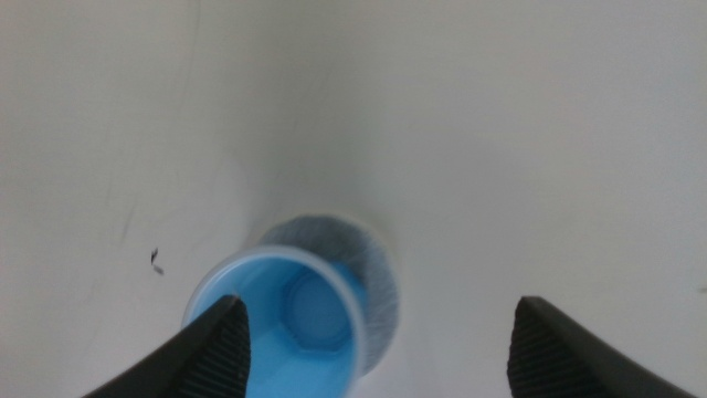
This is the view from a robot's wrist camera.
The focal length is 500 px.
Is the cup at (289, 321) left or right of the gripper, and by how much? For the cup at (289, 321): 3.9 cm to the left.
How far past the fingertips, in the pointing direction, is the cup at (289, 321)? Roughly 12.5 cm.
